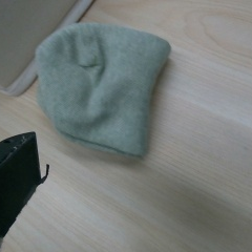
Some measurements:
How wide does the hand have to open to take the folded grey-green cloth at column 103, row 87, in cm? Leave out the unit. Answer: 7.2
